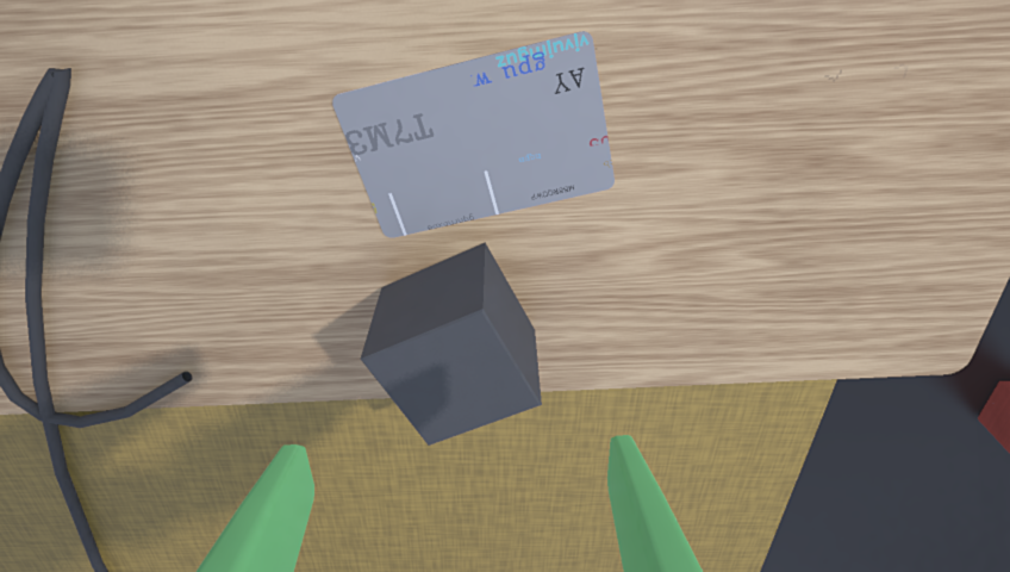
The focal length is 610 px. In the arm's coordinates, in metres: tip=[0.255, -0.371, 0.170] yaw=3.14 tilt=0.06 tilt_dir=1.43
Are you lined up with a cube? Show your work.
Cube: at (454, 347)
Going straight down, the gripper lands at: (475, 228)
Offset right in the picture ~ -0.006 m
Offset up in the picture ~ -0.020 m
Picture right, in the arm's axes = (cos(yaw), sin(yaw)) = (cos(3.14), sin(3.14)) = (-1.000, 0.002)
Picture up, in the arm's axes = (-sin(yaw), cos(yaw)) = (-0.002, -1.000)
Move = offset right * picture right + offset up * picture up = -0.006 * (-1.000, 0.002) + (-0.020) * (-0.002, -1.000) = (0.006, 0.020) m
Target = tip + move = (0.255, -0.371) + (0.006, 0.020) = (0.261, -0.351) m
Distance to move = sqrt(0.006**2 + 0.020**2) = 0.021 m
Lined up (within 0.02 m)? 0.021 >= 0.02, so no
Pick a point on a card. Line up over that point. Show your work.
Card: at (480, 136)
Going straight down, the gripper lands at: (475, 228)
Offset right in the picture ~ 0.003 m
Offset up in the picture ~ 0.035 m
Picture right, in the arm's axes = (cos(yaw), sin(yaw)) = (cos(3.14), sin(3.14)) = (-1.000, 0.002)
Picture up, in the arm's axes = (-sin(yaw), cos(yaw)) = (-0.002, -1.000)
Move = offset right * picture right + offset up * picture up = 0.003 * (-1.000, 0.002) + 0.035 * (-0.002, -1.000) = (-0.003, -0.035) m
Target = tip + move = (0.255, -0.371) + (-0.003, -0.035) = (0.252, -0.406) m
Distance to move = sqrt((-0.003)**2 + (-0.035)**2) = 0.035 m
Already lined up (within 0.02 m)? 0.035 >= 0.02, so no
